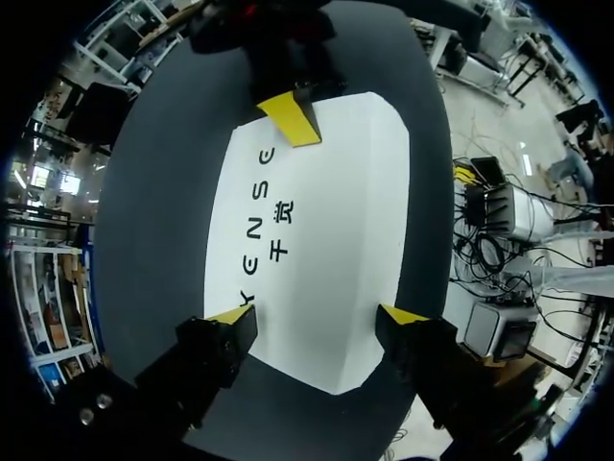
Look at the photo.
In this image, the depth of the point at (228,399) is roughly 0.201 meters.
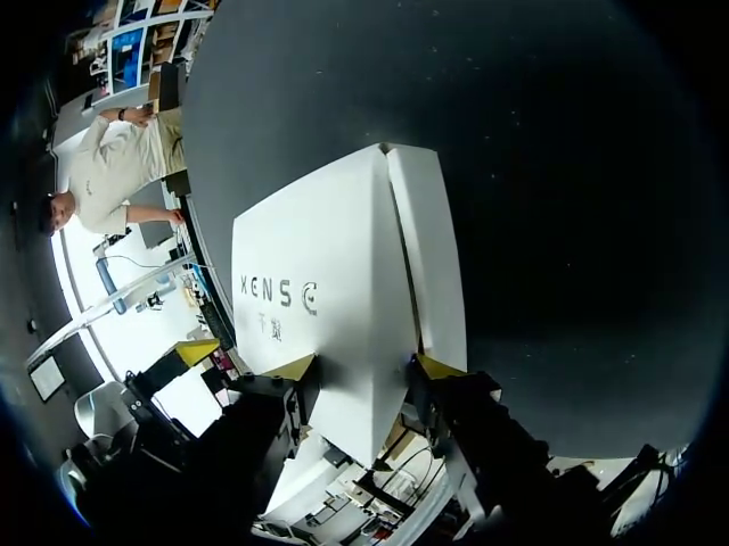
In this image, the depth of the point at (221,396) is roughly 2.460 meters.
